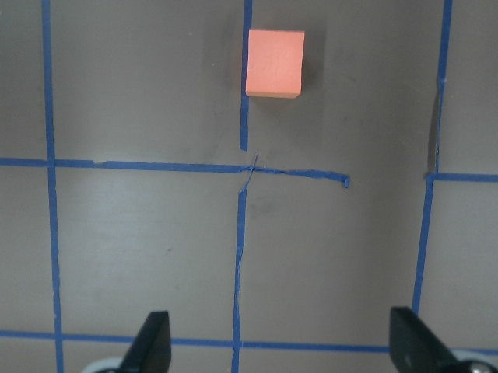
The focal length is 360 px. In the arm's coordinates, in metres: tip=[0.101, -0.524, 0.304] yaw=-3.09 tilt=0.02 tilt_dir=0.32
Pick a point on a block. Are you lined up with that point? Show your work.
Block: pixel (275, 50)
Where the gripper would land: (265, 208)
Error right in the picture: about 0.012 m
Error up in the picture: about 0.181 m
Picture right, in the arm's axes = (cos(yaw), sin(yaw)) = (cos(-3.09), sin(-3.09)) = (-0.999, -0.052)
Picture up, in the arm's axes = (-sin(yaw), cos(yaw)) = (0.052, -0.999)
Move = error right * picture right + error up * picture up = 0.012 * (-0.999, -0.052) + 0.181 * (0.052, -0.999) = (-0.003, -0.181) m
Target = tip + move = (0.101, -0.524) + (-0.003, -0.181) = (0.098, -0.705) m
Distance to move = sqrt((-0.003)^2 + (-0.181)^2) = 0.181 m
Lined up (within 0.02 m)? 0.181 >= 0.02, so no
